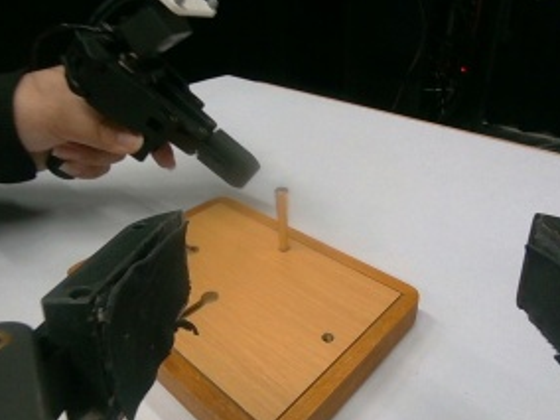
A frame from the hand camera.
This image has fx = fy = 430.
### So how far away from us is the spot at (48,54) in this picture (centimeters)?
31cm.

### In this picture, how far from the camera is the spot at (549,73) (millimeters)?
1623mm.

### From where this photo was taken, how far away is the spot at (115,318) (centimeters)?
7cm.

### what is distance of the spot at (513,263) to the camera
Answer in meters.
0.27m.

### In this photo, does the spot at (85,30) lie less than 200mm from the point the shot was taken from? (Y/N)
N.

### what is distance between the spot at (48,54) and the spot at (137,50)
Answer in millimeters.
88mm.

